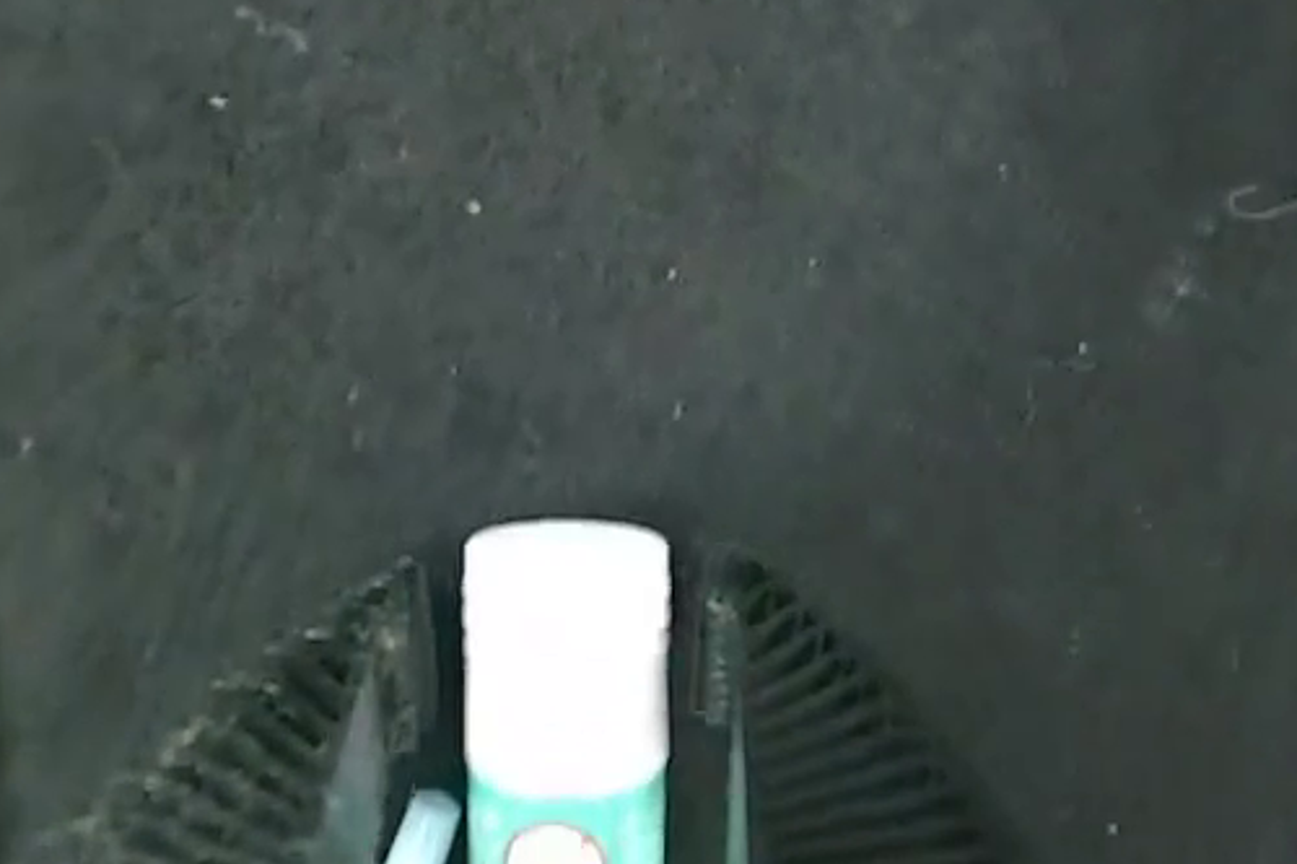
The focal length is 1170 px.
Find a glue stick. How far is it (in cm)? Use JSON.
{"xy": [566, 598], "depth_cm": 12.1}
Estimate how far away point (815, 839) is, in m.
0.092
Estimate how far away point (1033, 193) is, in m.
0.126
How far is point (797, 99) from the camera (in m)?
0.121
